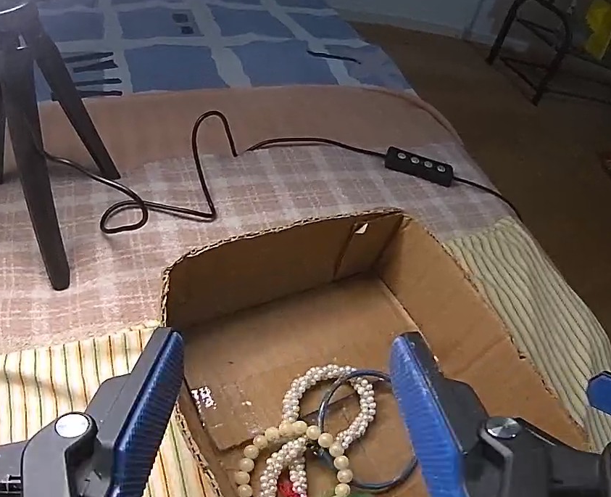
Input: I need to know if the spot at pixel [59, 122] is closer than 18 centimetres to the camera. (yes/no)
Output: no
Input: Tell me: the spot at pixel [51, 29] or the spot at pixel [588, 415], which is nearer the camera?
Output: the spot at pixel [588, 415]
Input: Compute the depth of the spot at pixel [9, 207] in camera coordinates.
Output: 29 centimetres
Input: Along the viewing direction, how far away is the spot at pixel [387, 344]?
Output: 28 centimetres
